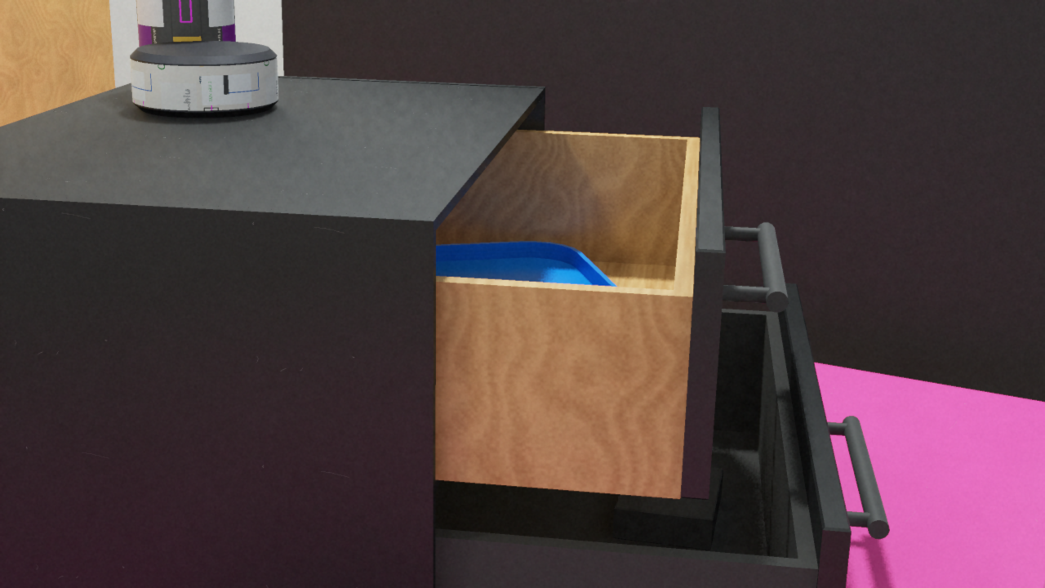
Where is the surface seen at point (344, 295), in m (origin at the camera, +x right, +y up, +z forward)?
(-0.074, -0.001, 0.550)

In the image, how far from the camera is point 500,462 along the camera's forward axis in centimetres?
57.4

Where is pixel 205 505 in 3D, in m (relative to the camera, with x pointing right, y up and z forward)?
(-0.141, -0.094, 0.588)

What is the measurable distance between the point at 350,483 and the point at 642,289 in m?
0.15

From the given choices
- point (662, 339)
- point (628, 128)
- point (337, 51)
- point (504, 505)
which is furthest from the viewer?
point (337, 51)

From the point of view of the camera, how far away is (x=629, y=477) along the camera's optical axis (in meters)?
0.57

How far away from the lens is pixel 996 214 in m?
1.09

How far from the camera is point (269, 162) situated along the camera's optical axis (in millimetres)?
643

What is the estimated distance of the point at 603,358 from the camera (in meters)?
0.55

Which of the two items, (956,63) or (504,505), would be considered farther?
(956,63)

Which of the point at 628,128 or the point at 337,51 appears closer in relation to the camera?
the point at 628,128

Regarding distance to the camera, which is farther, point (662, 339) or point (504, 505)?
point (504, 505)

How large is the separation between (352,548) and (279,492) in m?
0.04

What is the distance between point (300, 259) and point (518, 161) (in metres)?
0.37

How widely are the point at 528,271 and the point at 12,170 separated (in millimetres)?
358

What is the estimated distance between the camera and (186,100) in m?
0.75

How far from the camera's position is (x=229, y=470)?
582 millimetres

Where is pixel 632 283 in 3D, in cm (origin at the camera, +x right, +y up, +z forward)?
(7.2, 0.7, 86.3)

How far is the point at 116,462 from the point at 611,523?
1.048ft

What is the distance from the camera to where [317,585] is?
59.3 cm

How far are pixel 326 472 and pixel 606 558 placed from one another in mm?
129

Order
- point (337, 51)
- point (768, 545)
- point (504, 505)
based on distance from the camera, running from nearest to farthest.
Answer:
point (768, 545), point (504, 505), point (337, 51)

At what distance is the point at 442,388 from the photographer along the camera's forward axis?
56.7 centimetres
